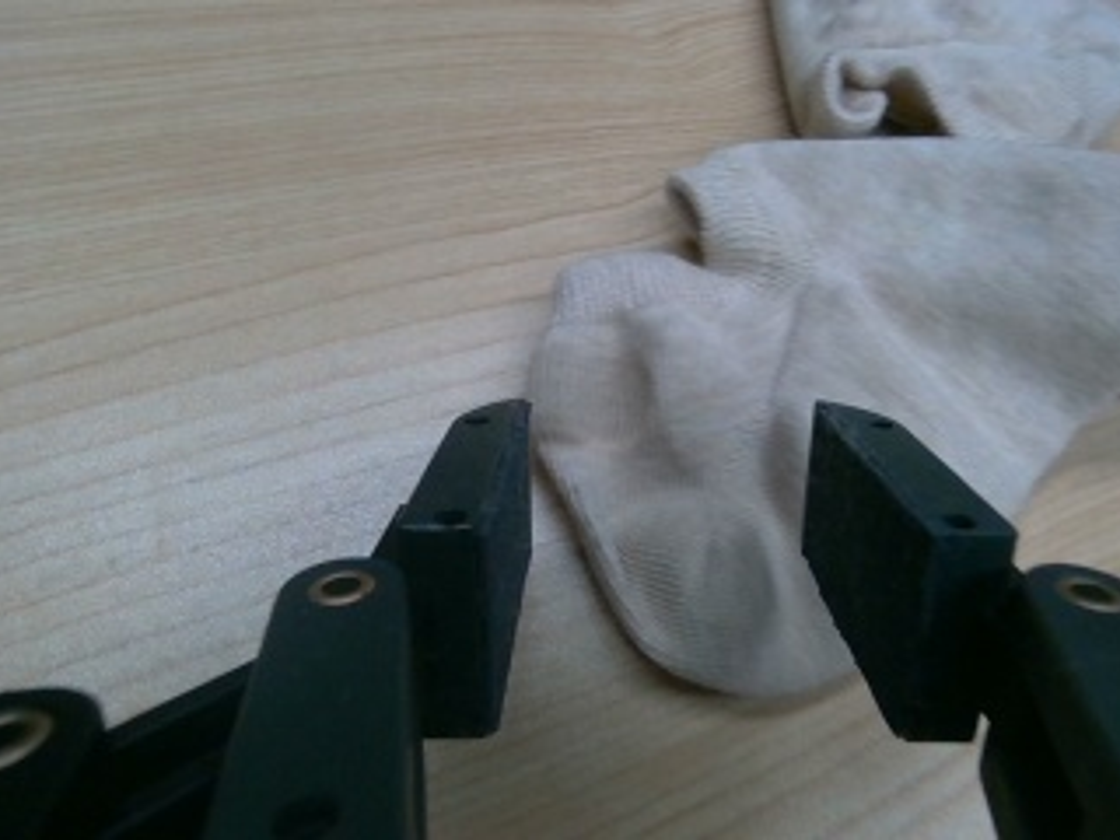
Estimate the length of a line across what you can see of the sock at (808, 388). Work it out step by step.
True size ≈ 11.5 cm
Endpoints: (586, 555), (1119, 157)
Size in pixels = √((1119 − 586)² + (555 − 157)²) = 665 px
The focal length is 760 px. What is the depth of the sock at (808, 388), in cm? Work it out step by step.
Depth = focal length × true size ÷ size in pixels = 760 × 11.5 ÷ 665 = 13.1 cm
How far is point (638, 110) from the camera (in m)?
0.17
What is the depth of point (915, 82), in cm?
15.3
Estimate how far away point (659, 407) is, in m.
0.13
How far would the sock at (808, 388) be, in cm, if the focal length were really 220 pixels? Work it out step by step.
Depth = focal length × true size ÷ size in pixels = 220 × 11.5 ÷ 665 = 3.8 cm
